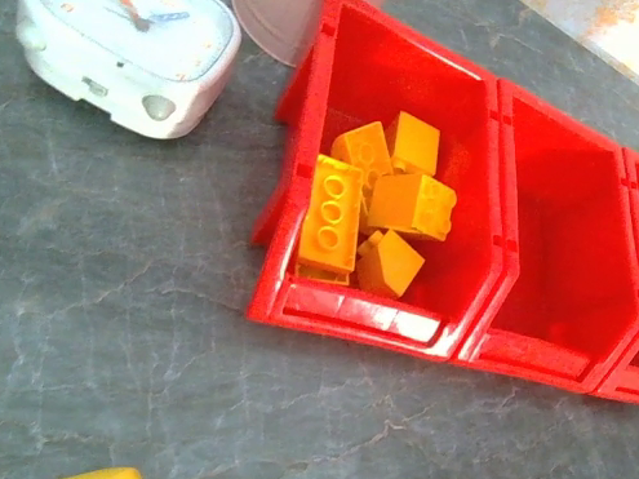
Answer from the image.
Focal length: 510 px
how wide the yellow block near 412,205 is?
around 4.7 cm
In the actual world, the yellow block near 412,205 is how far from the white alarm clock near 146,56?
around 15.5 cm
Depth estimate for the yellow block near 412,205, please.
around 28.8 cm
